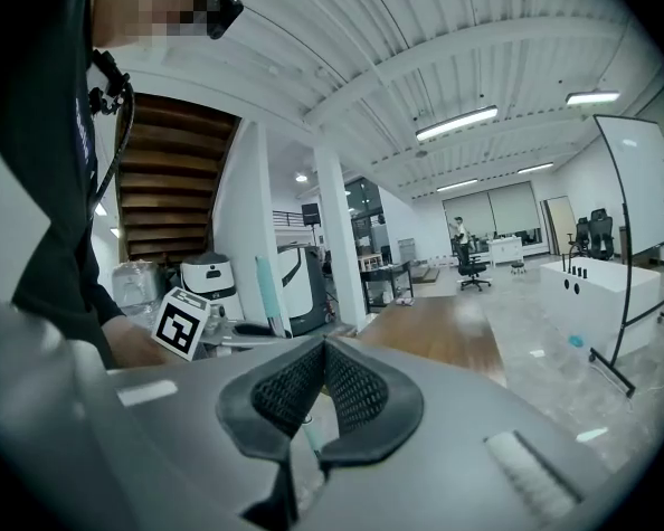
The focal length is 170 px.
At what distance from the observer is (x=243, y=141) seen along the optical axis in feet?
5.062

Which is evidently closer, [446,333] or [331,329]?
[446,333]

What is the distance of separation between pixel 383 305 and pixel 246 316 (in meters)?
1.811

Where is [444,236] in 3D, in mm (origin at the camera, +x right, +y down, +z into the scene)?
(3697, -904, 4937)

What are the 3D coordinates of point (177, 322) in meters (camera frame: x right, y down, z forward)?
(-0.188, 0.074, 0.159)

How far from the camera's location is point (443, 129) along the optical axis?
156.2 cm

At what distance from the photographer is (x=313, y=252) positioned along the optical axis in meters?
2.112

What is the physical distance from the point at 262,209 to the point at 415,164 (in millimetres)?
3594

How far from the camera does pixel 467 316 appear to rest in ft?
2.311

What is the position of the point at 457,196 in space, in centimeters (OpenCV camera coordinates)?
(403.7, -213.9, 442.7)

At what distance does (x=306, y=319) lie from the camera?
1893 millimetres

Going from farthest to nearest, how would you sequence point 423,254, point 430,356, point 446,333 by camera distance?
point 423,254 > point 446,333 > point 430,356

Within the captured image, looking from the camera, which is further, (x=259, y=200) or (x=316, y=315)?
(x=316, y=315)

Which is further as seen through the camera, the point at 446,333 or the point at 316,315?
the point at 316,315

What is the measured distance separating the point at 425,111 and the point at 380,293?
107.32 inches

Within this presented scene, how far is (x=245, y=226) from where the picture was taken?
1.605m

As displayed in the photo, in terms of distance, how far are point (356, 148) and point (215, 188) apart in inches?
89.67

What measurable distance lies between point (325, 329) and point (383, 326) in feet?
4.002

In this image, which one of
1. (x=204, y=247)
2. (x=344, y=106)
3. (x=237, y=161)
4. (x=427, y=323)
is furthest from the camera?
(x=204, y=247)

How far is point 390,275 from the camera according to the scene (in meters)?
2.193

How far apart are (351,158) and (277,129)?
1322 millimetres

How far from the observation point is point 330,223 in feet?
6.492

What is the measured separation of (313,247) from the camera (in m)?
2.122
